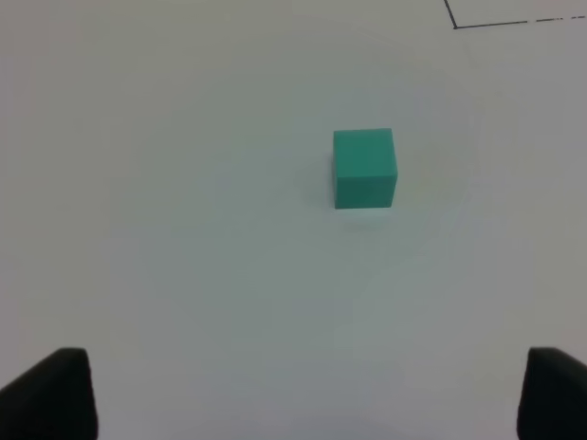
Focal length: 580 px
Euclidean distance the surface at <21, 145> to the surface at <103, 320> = 7.0 inches
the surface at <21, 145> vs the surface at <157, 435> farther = the surface at <21, 145>
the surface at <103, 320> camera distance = 14.0 inches
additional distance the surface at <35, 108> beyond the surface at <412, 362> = 5.5 inches
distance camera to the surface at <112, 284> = 14.6 inches
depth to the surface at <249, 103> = 18.4 inches
